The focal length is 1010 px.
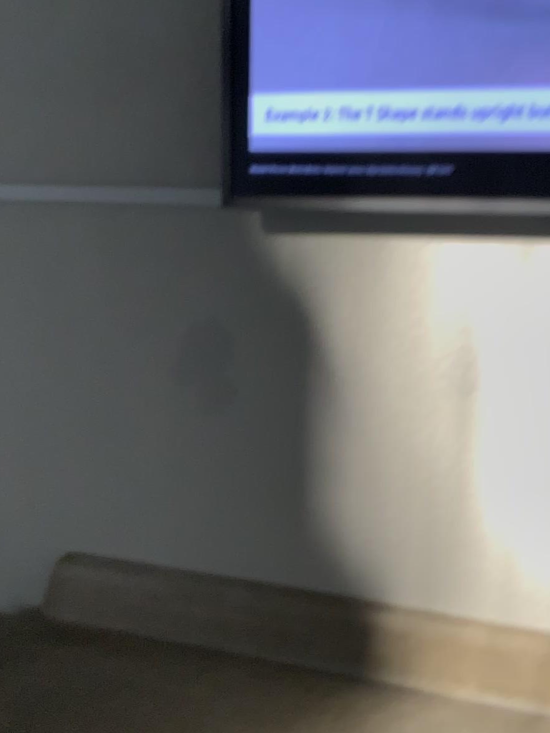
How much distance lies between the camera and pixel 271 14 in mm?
1798

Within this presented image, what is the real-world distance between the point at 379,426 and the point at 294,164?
1.73 feet

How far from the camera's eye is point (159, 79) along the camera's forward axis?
198cm

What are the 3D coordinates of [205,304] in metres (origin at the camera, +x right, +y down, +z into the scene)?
(-0.14, -0.12, 2.04)

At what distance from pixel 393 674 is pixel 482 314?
74 centimetres

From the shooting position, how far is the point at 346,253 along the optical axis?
1.93m

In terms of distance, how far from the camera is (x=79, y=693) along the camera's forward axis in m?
1.96

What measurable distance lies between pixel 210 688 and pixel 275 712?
154 millimetres

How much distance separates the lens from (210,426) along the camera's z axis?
2099 mm

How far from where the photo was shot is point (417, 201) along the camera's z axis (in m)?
1.81

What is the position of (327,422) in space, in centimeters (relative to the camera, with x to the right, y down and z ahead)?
(10, 11, 201)

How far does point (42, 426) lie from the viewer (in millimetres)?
2236

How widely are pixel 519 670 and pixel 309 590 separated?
17.4 inches

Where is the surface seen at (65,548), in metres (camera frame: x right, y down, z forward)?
(-0.48, 0.42, 2.28)

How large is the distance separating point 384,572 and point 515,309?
587 mm

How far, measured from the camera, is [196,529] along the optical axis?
2162mm

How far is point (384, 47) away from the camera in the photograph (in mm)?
1742
